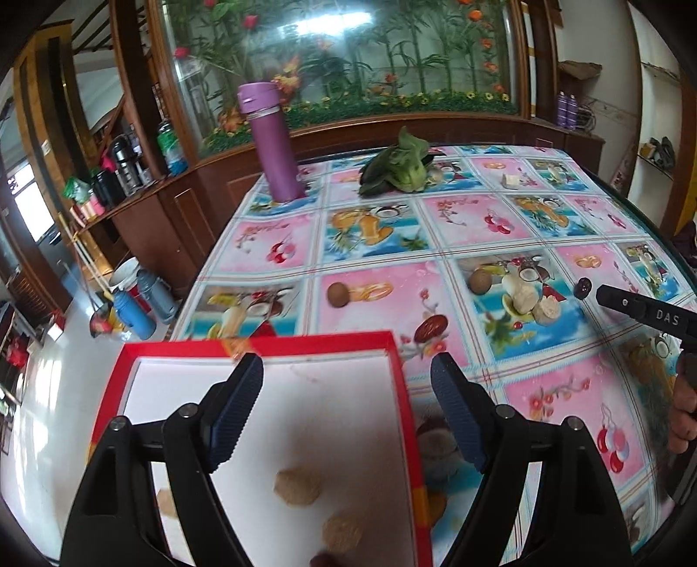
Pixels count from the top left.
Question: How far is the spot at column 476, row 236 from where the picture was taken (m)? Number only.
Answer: 0.296

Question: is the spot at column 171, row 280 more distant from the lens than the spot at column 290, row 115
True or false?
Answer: true

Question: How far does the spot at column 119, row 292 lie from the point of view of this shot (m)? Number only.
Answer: 1.122

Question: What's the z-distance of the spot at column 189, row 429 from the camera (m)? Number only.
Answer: 0.061

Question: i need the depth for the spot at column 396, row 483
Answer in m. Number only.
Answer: 0.133

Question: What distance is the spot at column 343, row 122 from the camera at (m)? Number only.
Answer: 1.061

